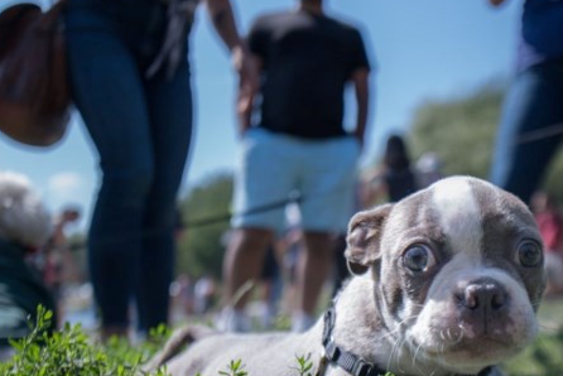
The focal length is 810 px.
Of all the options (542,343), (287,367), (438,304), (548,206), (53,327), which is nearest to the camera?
(438,304)

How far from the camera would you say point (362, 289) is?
8.18ft

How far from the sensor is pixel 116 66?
13.0 feet

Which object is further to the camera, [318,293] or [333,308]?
[318,293]

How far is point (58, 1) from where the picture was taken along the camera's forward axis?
4.03 metres

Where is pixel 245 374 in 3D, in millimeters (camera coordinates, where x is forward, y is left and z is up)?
(2133, 94, -489)

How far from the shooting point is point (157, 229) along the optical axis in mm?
4344

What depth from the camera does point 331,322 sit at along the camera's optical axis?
2480 millimetres

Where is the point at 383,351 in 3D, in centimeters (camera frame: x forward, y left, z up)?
(226, -29, -46)

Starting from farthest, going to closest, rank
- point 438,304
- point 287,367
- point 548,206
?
point 548,206
point 287,367
point 438,304

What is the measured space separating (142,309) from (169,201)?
614 millimetres

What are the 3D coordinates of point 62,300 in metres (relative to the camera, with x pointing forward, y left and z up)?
(7.74, 1.97, -1.05)

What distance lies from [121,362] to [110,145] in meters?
1.40

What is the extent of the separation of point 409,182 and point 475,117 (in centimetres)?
4533

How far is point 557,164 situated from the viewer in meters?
37.3

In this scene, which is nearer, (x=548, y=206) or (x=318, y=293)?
(x=318, y=293)

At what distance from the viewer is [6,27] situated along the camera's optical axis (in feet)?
13.5

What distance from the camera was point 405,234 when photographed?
2264mm

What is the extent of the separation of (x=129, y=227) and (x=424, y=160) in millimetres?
2495

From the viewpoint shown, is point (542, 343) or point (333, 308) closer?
point (333, 308)

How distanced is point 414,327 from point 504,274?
0.28m

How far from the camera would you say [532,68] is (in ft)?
15.7

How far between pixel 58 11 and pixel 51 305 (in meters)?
1.37
